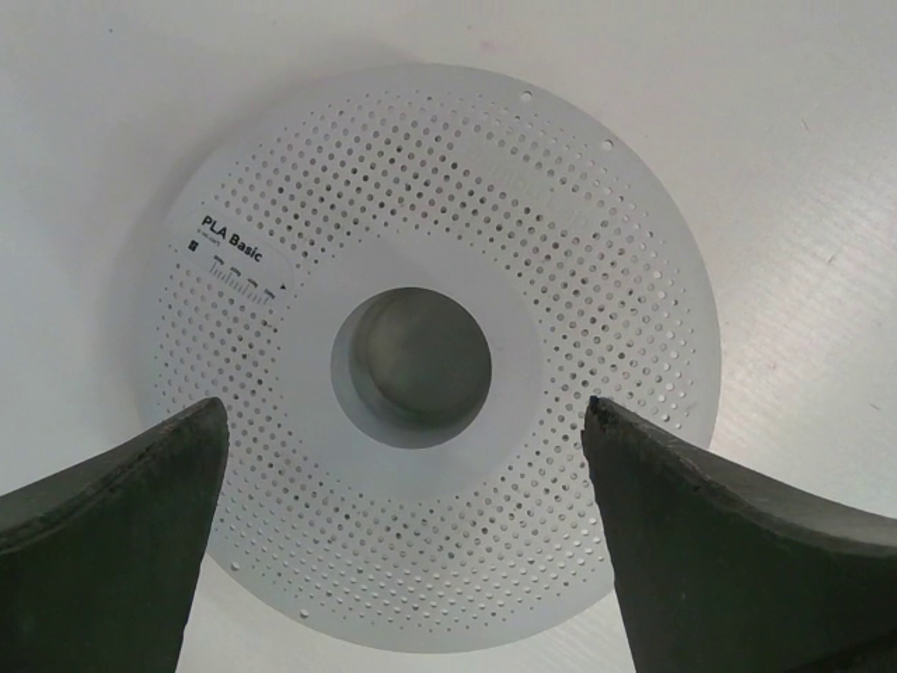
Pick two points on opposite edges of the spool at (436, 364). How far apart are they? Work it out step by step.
Physical span: about 19.6 cm
Opposite edges: (304, 91), (560, 621)
Span in pixels = sqrt((560 - 304)^2 + (621 - 91)^2) = 589 px
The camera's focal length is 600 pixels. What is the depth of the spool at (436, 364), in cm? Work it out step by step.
Depth = focal length * physical span / span in pixels = 600 * 19.6 / 589 = 20.0 cm
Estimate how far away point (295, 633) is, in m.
0.286
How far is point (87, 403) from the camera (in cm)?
29.1
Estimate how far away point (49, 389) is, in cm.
29.3
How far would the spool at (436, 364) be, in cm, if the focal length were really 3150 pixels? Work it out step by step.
Depth = focal length * physical span / span in pixels = 3150 * 19.6 / 589 = 104.8 cm
